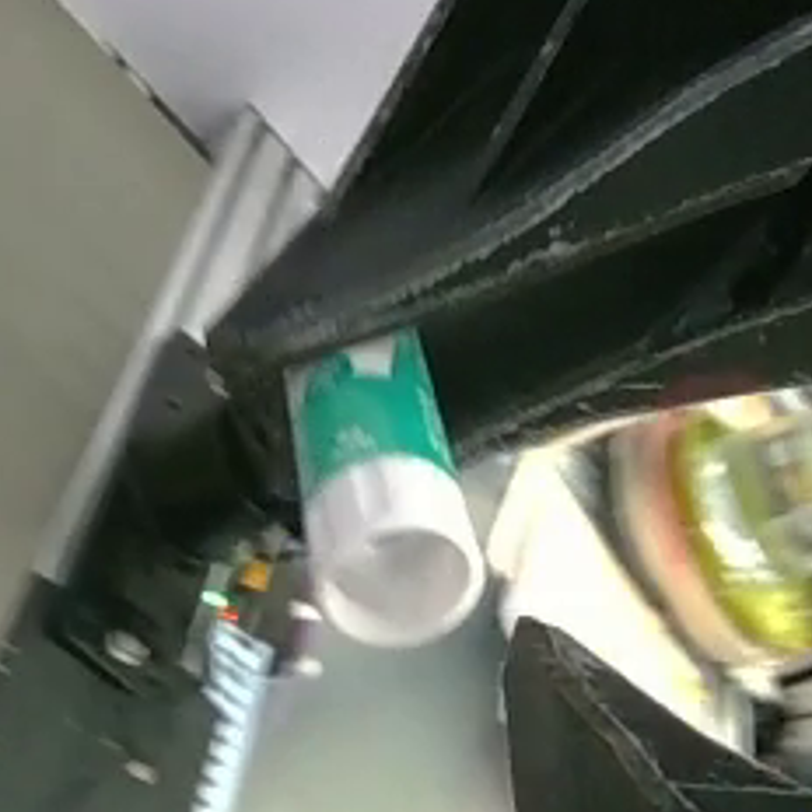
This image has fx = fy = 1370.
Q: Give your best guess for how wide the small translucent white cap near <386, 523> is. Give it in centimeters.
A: 1.8
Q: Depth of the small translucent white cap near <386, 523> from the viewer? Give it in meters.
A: 0.152
